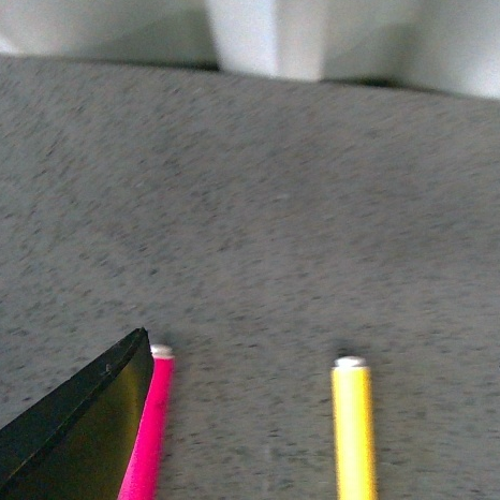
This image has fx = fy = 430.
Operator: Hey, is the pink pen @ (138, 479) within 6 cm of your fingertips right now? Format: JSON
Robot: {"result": false}
